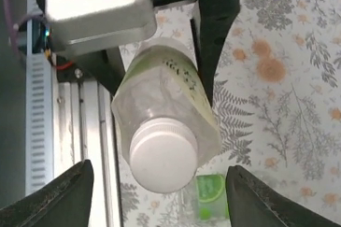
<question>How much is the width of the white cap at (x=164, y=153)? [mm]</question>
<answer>~28 mm</answer>
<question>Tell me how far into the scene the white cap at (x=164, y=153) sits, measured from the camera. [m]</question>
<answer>~0.152 m</answer>
